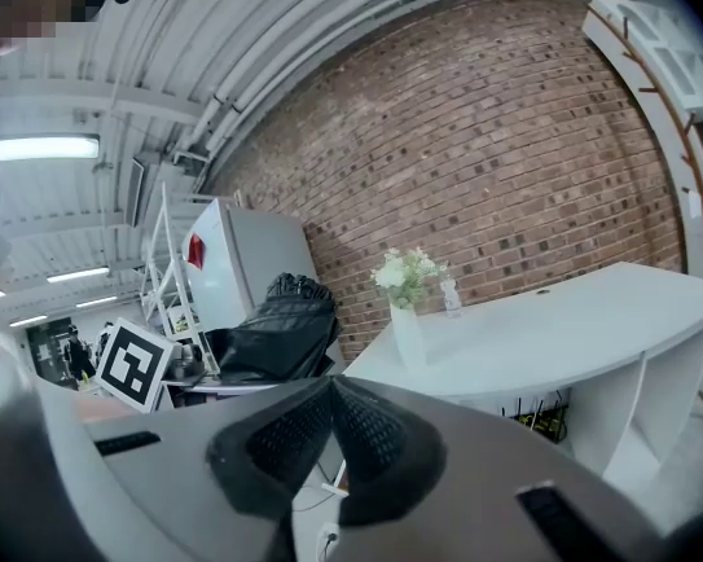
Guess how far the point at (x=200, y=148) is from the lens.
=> 1252mm.
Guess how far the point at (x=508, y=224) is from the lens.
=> 725mm.
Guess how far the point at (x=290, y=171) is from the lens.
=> 1194mm.
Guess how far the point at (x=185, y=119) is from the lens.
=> 980mm.
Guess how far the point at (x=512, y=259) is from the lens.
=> 742mm.
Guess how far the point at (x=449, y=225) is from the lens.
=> 844mm.
